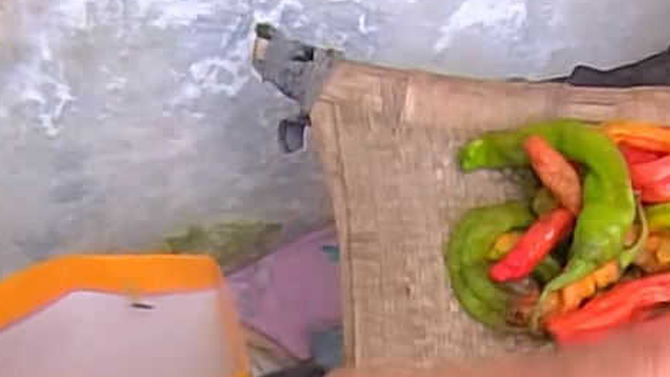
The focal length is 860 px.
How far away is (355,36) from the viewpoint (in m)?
0.848

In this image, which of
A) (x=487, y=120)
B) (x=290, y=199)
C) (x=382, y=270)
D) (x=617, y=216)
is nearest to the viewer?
(x=617, y=216)

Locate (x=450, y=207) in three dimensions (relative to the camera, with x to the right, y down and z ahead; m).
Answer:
(0.075, 0.012, 0.556)

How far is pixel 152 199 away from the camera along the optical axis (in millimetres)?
829

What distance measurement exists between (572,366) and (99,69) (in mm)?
613

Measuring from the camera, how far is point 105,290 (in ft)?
2.430

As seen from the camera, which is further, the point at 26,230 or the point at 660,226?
the point at 26,230

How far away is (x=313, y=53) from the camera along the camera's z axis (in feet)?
1.974

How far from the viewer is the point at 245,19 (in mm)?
787

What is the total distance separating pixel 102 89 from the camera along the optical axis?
2.519 ft

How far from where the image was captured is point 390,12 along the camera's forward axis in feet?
2.763

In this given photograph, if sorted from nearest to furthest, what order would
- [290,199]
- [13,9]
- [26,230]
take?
[13,9], [26,230], [290,199]

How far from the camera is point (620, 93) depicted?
54.6 centimetres

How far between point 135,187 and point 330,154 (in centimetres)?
28.1

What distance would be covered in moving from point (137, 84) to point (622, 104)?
431 millimetres

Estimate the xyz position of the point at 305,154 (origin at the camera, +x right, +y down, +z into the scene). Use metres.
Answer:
(-0.030, -0.034, 0.877)

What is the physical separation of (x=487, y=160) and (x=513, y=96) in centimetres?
4.9

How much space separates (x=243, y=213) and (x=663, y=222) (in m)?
0.492

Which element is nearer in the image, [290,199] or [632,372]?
[632,372]

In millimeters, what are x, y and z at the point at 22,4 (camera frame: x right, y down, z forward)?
(-249, -147, 706)

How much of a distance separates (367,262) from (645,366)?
30.4 centimetres

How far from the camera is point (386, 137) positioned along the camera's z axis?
0.584 m

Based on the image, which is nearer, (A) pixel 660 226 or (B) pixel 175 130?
(A) pixel 660 226
